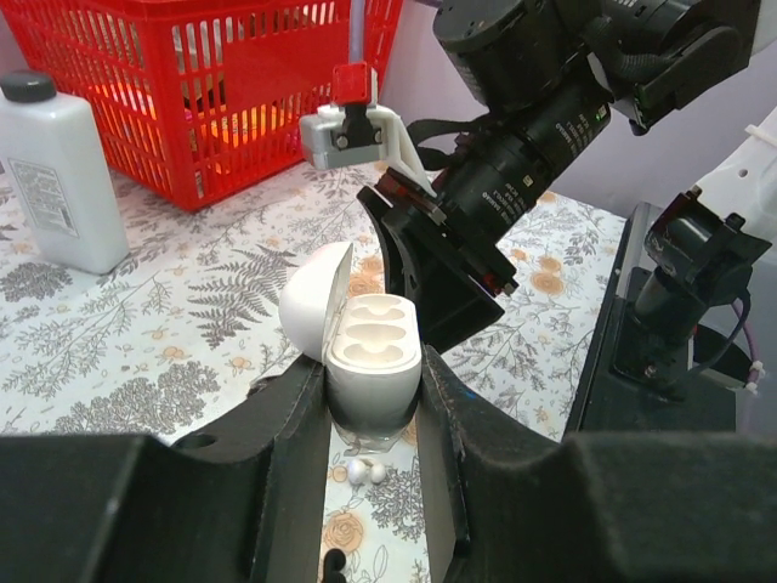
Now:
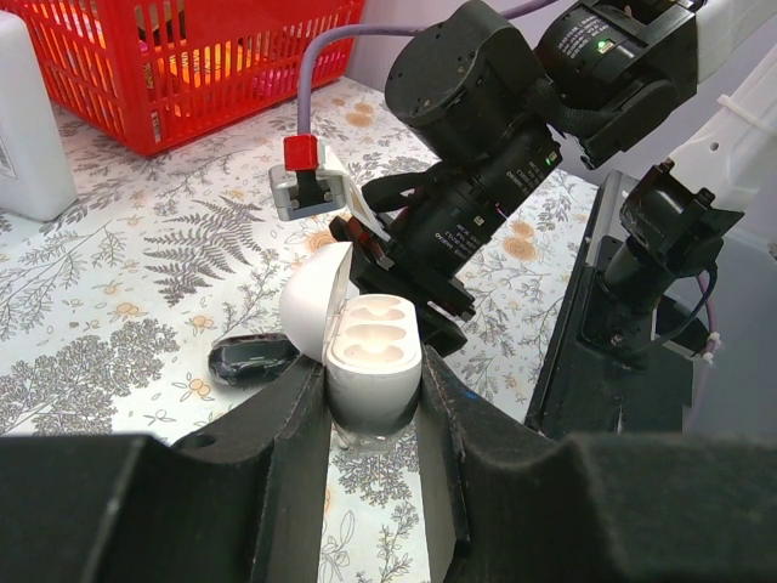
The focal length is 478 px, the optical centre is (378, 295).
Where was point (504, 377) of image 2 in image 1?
[535, 410]
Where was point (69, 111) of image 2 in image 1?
[124, 174]
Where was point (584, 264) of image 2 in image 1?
[614, 296]
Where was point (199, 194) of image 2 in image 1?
[238, 244]
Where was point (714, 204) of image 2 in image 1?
[744, 229]
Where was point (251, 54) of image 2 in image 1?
[285, 113]
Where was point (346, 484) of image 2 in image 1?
[379, 518]
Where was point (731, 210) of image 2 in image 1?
[760, 238]
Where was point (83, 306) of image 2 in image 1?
[133, 351]
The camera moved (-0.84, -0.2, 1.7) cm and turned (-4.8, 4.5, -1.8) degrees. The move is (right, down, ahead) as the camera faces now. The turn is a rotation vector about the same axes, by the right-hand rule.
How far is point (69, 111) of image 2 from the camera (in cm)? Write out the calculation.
Same point in image 1: (124, 174)
Lens distortion: small
Without the rotation = (124, 174) rotated by (4.8, -4.5, 1.8) degrees = (71, 114)
Parallax in y = 114 - 111 = 3 px, too small to triangulate
Estimated depth ≈ 53.8 cm
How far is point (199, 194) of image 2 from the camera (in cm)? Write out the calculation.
Same point in image 1: (238, 244)
Lens distortion: small
Without the rotation = (238, 244) rotated by (4.8, -4.5, 1.8) degrees = (196, 196)
Parallax in x = 196 - 199 = -3 px, too small to triangulate
Estimated depth ≈ 49.8 cm
